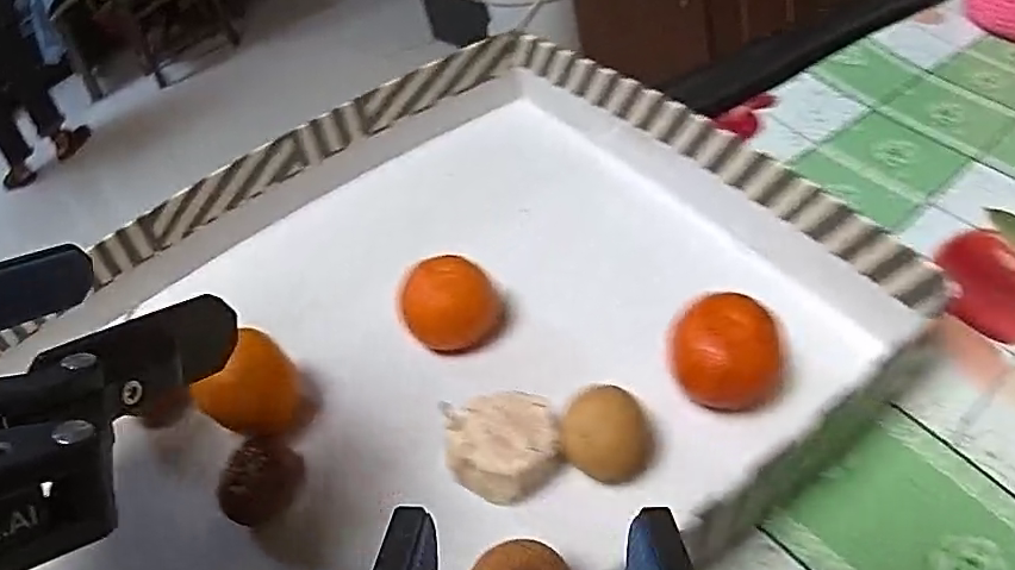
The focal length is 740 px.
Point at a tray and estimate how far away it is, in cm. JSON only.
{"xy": [603, 206], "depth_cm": 27.1}
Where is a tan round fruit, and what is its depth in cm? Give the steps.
Location: (603, 432)
Endpoints: (567, 409), (649, 458)
Size in pixels = sqrt((649 - 567)**2 + (458 - 409)**2) = 96 px
Real size ~ 2.5 cm
Distance = focal length * real size / size in pixels = 740 * 2.5 / 96 = 19.3 cm
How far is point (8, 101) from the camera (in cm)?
227.1
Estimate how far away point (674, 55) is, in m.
1.49
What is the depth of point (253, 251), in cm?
29.0
